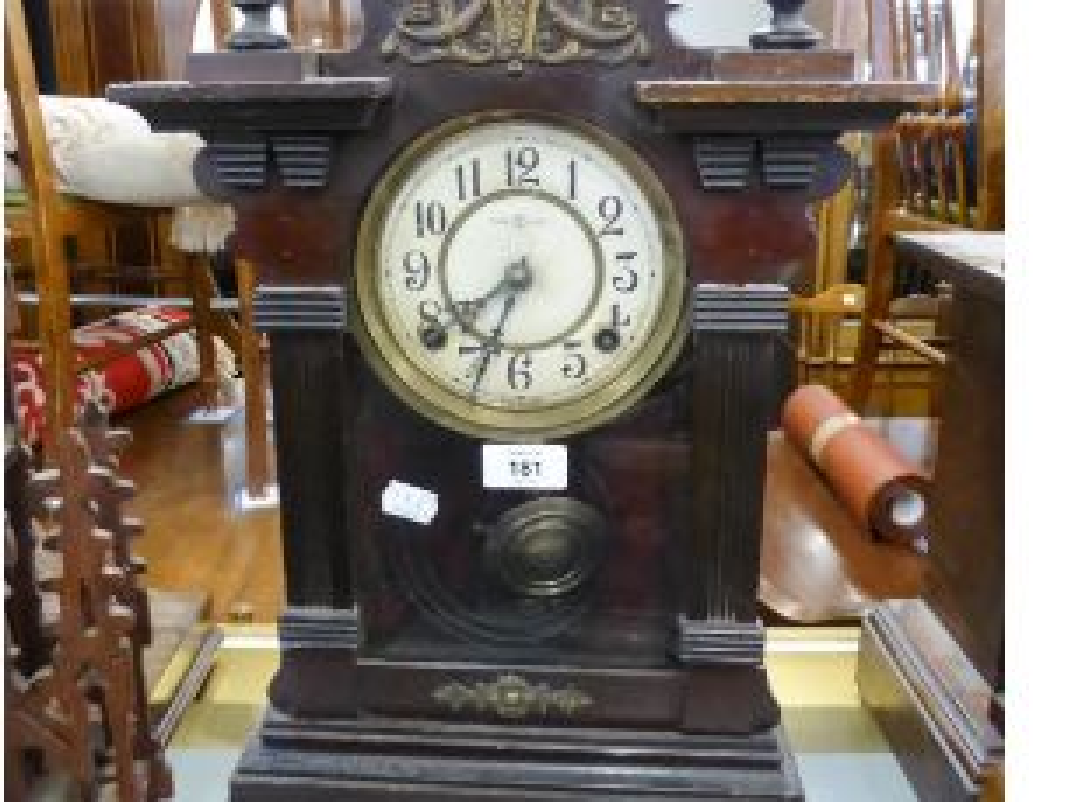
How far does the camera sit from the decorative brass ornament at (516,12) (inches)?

27.7in

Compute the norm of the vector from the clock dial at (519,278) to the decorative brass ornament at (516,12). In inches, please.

5.3in

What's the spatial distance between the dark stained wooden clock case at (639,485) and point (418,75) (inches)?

9.6in

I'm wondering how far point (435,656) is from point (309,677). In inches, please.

2.8in

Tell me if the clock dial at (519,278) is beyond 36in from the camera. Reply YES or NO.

NO

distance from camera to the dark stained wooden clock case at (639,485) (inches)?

29.7in

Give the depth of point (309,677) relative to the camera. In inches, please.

30.6in

